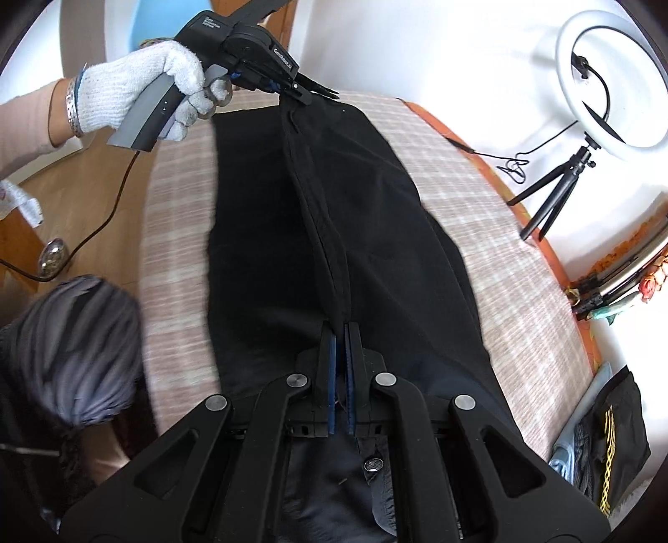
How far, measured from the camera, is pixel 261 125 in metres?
0.359

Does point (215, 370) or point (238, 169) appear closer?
point (215, 370)

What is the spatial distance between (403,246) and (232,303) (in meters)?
0.176

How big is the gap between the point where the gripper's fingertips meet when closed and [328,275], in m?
0.031

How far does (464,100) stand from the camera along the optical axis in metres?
0.481

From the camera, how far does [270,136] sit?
1.120ft

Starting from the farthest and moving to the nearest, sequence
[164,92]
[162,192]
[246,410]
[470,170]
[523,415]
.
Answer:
[470,170] → [162,192] → [523,415] → [164,92] → [246,410]

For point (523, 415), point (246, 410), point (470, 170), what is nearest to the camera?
point (246, 410)

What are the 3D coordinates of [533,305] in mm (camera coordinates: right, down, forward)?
(284, 59, 284)

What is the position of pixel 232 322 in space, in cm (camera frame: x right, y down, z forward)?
(-8.3, 4.7, 19.4)

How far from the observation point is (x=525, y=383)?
8.64 inches

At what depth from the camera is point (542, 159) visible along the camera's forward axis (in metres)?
0.361

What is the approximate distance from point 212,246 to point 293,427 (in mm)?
210

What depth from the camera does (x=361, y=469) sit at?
0.475 ft

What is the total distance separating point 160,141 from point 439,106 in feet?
2.162

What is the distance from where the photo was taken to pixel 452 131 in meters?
0.549

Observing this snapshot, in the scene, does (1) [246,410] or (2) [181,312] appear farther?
(2) [181,312]

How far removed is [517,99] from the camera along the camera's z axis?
356mm

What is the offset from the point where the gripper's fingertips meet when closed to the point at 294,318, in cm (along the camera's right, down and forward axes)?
(-3.3, 0.7, 7.0)

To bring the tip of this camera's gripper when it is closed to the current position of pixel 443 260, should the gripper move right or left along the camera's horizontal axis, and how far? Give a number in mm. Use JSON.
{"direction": "right", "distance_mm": 117}

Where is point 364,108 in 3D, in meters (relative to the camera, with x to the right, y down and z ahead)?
(0.065, -0.342, 0.489)

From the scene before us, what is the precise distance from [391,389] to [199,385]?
0.544 ft

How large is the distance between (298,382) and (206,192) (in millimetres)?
270

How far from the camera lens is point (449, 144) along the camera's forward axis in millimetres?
477

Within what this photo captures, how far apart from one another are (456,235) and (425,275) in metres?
0.108

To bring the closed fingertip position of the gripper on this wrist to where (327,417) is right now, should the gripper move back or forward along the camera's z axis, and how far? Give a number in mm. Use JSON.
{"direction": "back", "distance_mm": 64}

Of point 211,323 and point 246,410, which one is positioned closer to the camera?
point 246,410
